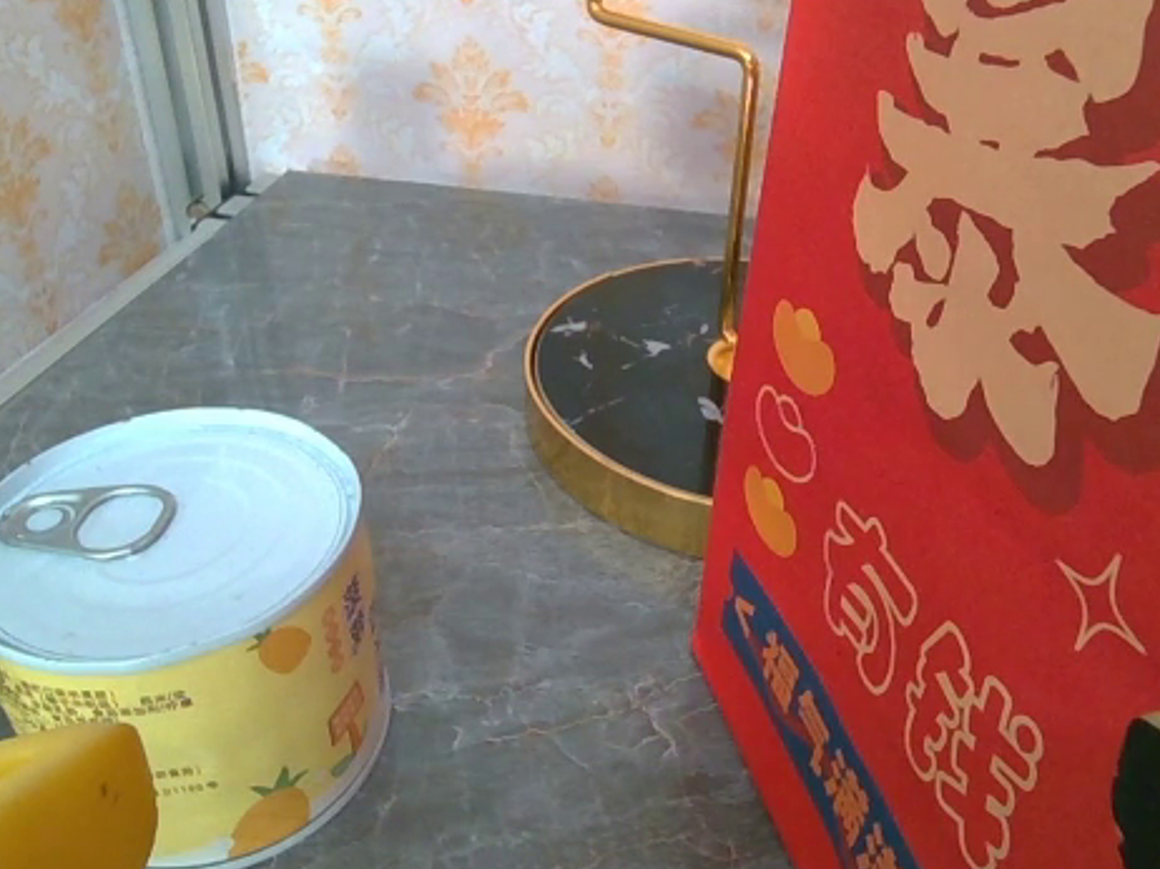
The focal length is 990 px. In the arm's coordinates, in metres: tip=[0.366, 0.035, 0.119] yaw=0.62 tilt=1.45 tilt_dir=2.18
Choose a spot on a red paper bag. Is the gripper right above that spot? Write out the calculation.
Red paper bag: at (1075, 405)
Spot straight below the gripper: below the picture
Gap right in the picture ≈ 0.050 m
Gap up in the picture ≈ 0.034 m
Picture right, in the arm's axes = (cos(yaw), sin(yaw)) = (cos(0.62), sin(0.62)) = (0.814, 0.581)
Picture up, in the arm's axes = (-sin(yaw), cos(yaw)) = (-0.581, 0.814)
Move = gap right × picture right + gap up × picture up = 0.050 × (0.814, 0.581) + 0.034 × (-0.581, 0.814) = (0.021, 0.057) m
Target = tip + move = (0.366, 0.035) + (0.021, 0.057) = (0.387, 0.092) m
Length of the move = √(0.021² + 0.057²) = 0.061 m
Lined up (within 0.02 m)? 0.061 ≥ 0.02, so no
